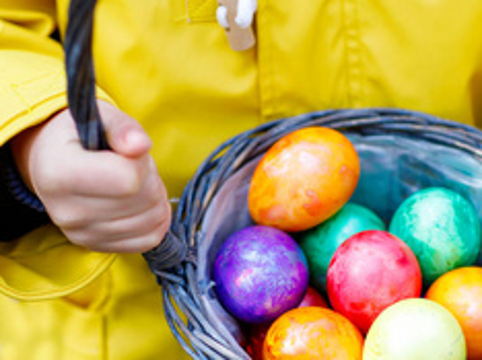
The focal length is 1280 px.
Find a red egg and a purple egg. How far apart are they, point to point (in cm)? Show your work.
Red egg: at (371, 276), depth ~ 58.0 cm
Purple egg: at (260, 274), depth ~ 57.7 cm
Difference in the image plane ~ 5.0 cm
Depth difference = 58.0 - 57.7 = 0.3 cm
Distance = sqrt(difference in the image plane**2 + depth difference**2) = sqrt(5.0**2 + 0.3**2) = 5.0 cm
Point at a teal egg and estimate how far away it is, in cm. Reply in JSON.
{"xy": [439, 231], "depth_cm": 59.5}
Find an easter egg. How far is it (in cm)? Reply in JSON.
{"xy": [303, 180], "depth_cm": 57.9}
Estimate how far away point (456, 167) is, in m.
0.609
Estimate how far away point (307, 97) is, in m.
0.596
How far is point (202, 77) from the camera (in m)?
0.572
